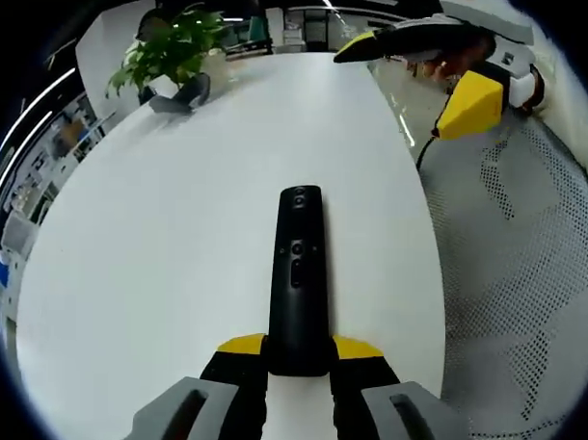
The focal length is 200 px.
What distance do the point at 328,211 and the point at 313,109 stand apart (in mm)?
241

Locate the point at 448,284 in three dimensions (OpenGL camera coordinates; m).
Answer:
(0.132, -0.053, -0.131)

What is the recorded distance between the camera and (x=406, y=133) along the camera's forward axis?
10.63 inches

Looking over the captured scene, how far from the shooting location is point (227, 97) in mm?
431

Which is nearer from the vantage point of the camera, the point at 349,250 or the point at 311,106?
the point at 349,250

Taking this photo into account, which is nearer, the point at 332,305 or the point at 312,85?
the point at 332,305

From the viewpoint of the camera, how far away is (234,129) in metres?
0.305

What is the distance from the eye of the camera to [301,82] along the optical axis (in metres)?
0.459

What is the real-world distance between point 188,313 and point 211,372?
0.308 feet

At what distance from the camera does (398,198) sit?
0.189 meters

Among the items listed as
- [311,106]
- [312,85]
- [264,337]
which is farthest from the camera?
[312,85]

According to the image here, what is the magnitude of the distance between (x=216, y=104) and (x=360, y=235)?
0.455 m

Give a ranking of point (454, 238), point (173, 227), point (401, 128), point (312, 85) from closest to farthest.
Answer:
1. point (454, 238)
2. point (173, 227)
3. point (401, 128)
4. point (312, 85)

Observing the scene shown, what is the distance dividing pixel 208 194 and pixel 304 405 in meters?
0.217

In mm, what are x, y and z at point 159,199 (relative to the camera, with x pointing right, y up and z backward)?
(-173, 29, -221)

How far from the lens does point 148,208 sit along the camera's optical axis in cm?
21.5

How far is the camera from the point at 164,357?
0.112 m

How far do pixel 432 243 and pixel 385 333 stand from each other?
0.308 ft

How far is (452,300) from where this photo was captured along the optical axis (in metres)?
0.121

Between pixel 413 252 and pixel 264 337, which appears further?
pixel 413 252

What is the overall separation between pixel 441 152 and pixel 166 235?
0.321 metres

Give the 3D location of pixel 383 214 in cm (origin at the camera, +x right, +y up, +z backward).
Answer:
(8.3, 0.6, -17.9)

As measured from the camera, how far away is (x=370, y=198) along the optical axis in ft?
0.628
